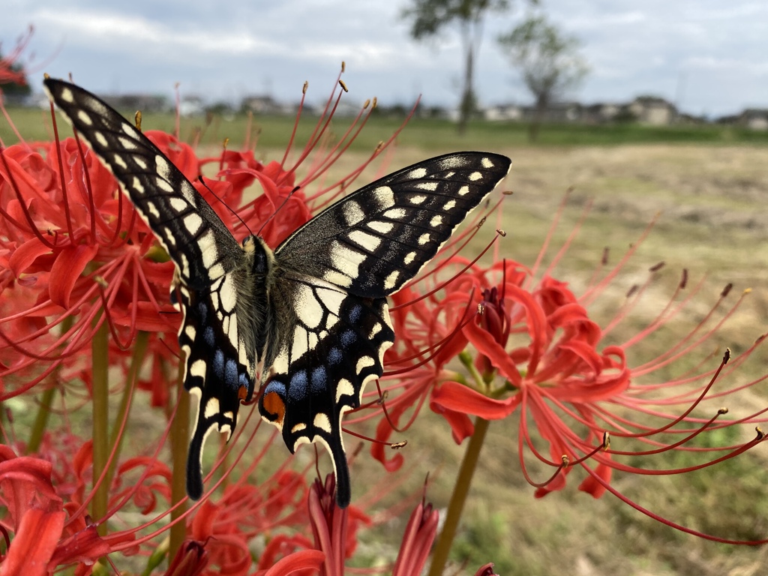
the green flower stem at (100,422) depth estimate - 24.6cm
